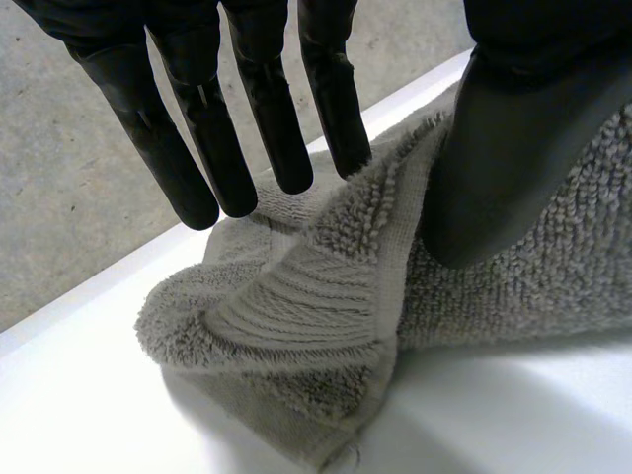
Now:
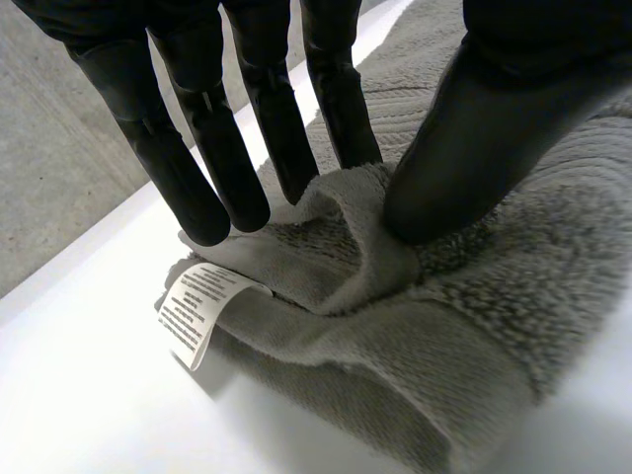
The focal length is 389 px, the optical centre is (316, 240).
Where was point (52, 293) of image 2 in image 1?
[158, 263]
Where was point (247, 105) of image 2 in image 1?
hidden
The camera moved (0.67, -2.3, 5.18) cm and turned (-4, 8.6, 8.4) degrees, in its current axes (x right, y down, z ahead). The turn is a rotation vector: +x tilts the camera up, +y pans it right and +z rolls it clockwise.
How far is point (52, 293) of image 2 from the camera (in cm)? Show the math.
Same point in image 1: (158, 263)
Lens distortion: small
Corrected for the turn = (158, 263) rotated by (4, -8.6, -8.4) degrees = (90, 266)
Shift in x = 90 - 52 = 38 px
Pixels from centre = 90 - 316 = -226 px
Depth = (focal length * move right - pixels from centre * move ahead) / shift = (389 * 0.67 - (-226) * 5.18) / 38 = (260.63 - (-1170.68)) / 38 = 1431.31 / 38 = 37.7 cm
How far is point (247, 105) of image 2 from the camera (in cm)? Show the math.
Same point in image 1: hidden, so can't triangulate
Depth ~ 67.3 cm
